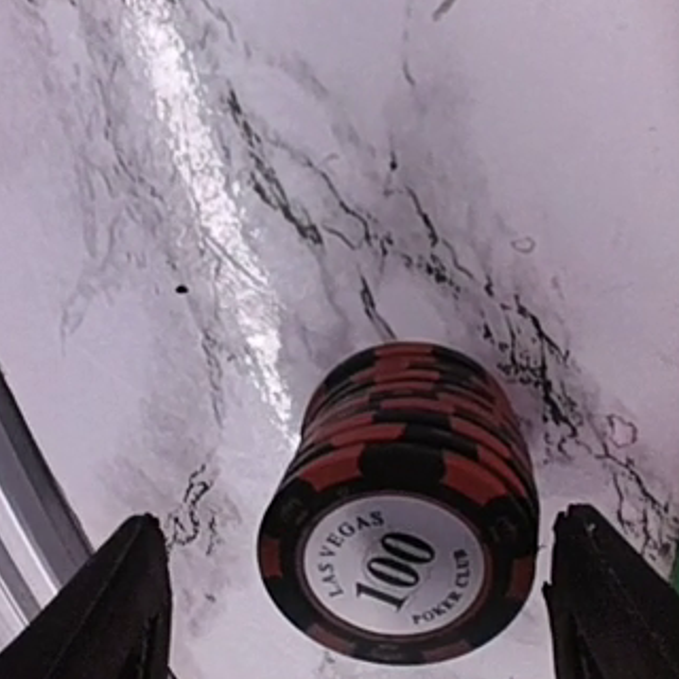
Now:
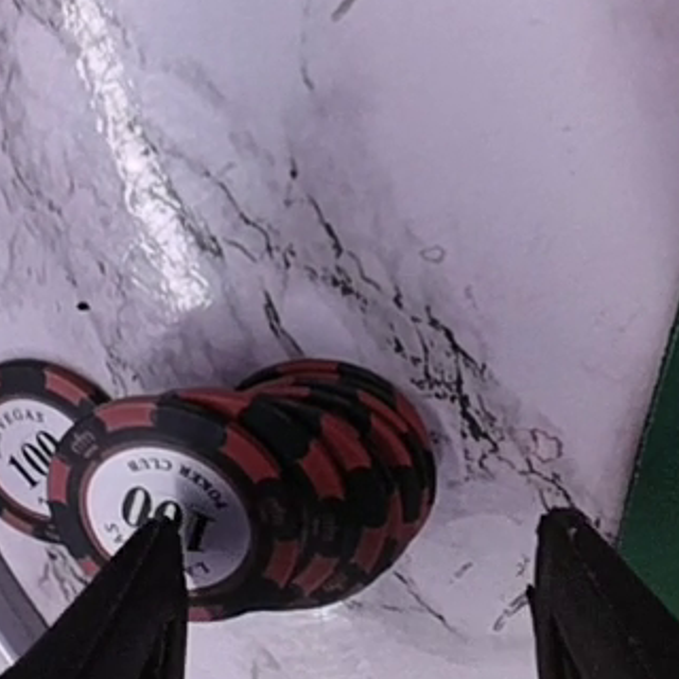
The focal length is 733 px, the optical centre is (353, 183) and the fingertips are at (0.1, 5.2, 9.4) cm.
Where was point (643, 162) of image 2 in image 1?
out of view
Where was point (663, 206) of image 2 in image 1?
out of view
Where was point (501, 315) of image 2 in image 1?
[585, 304]
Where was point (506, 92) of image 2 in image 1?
[595, 92]
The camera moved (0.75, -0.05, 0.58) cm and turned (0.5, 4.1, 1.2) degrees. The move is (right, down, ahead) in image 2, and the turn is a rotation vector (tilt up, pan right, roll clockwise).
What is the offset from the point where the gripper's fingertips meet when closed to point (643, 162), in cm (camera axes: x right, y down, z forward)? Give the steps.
In image 1: out of view, so can't triangulate
Estimated depth ≈ 11.4 cm
Right of the camera ≈ 4.8 cm
Down from the camera ≈ -0.3 cm
From the fingertips = (right, down, depth) - fingertips = (4.8, -0.3, 11.4) - (0.1, 5.2, 9.4) = (4.7, -5.5, 2.0) cm
If I closed now, would that point be between the fingertips? no
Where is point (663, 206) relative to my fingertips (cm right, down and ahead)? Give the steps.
In image 1: out of view, so can't triangulate
Estimated depth ≈ 11.4 cm
Right of the camera ≈ 5.1 cm
Down from the camera ≈ 0.4 cm
From the fingertips = (right, down, depth) - fingertips = (5.1, 0.4, 11.4) - (0.1, 5.2, 9.4) = (5.0, -4.8, 2.0) cm
If I closed now, would that point be between the fingertips? no
